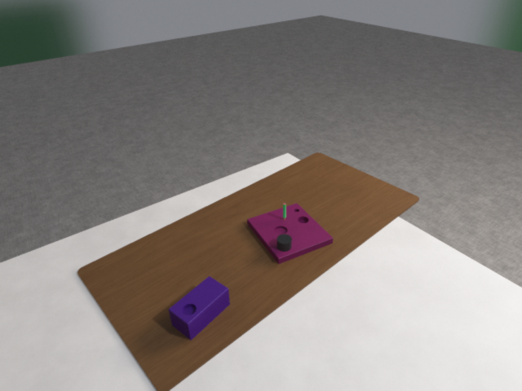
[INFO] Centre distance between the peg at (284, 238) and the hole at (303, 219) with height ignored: 7 cm
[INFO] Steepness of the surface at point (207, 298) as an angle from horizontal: 0 degrees
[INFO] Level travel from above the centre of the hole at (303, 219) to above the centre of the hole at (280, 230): 4 cm
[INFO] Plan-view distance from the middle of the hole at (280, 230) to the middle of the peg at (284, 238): 3 cm
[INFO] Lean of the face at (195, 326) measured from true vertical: 0 degrees
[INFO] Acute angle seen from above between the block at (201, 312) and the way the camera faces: 39 degrees
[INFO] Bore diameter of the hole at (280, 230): 2 cm
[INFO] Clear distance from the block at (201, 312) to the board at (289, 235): 9 cm
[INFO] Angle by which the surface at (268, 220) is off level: 0 degrees
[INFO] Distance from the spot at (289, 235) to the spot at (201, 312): 16 cm
